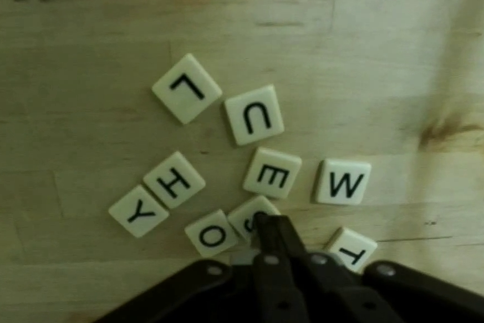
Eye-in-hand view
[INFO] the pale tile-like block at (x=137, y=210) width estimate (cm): 2
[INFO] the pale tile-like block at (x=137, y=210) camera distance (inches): 7
